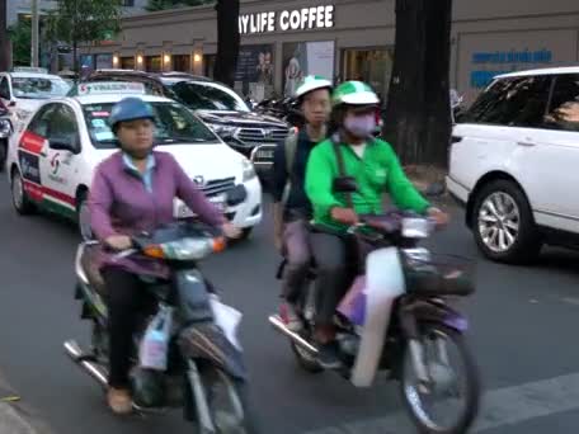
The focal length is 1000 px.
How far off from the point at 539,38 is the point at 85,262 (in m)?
25.7

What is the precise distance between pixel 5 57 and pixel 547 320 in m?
29.9

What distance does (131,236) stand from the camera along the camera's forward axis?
4.65m

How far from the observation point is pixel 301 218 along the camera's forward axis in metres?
5.88

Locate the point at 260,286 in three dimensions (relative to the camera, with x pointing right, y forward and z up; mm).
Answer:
(-246, 8607, -595)

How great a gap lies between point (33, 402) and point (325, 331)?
1.69 m

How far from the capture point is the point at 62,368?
620 centimetres

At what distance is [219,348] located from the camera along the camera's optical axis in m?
4.16

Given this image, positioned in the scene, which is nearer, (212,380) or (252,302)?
(212,380)

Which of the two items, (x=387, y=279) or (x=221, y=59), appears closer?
(x=387, y=279)

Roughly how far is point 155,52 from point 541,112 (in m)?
43.1

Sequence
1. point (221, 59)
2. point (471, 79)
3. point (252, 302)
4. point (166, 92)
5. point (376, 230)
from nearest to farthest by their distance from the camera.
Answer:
point (376, 230)
point (252, 302)
point (166, 92)
point (221, 59)
point (471, 79)

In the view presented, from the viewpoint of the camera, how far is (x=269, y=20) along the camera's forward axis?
41.7 metres

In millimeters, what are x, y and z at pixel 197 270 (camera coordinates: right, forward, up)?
(-420, 4557, -246)

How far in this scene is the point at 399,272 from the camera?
4.86m

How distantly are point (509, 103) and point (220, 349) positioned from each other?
6.38 m

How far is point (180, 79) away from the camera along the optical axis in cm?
1891

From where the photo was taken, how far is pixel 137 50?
52.8 metres

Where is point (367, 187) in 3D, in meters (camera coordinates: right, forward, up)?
(0.43, 5.53, 0.16)

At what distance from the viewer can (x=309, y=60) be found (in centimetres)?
3920

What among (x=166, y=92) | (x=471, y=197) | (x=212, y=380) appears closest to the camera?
(x=212, y=380)

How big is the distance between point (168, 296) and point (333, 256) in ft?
3.58

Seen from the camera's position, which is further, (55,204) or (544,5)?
(544,5)
